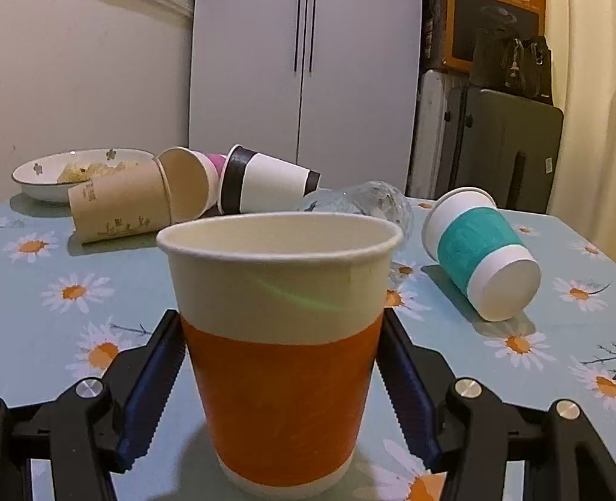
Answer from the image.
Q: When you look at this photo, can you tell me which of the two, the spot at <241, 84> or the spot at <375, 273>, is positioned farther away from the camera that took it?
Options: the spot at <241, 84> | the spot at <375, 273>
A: the spot at <241, 84>
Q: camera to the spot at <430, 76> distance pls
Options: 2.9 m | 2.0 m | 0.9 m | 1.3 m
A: 1.3 m
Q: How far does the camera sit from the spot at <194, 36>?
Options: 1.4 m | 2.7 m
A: 1.4 m
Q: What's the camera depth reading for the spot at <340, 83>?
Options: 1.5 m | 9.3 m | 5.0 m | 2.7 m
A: 1.5 m
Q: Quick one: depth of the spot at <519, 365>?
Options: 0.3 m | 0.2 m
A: 0.2 m
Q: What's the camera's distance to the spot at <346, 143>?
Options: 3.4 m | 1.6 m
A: 1.6 m
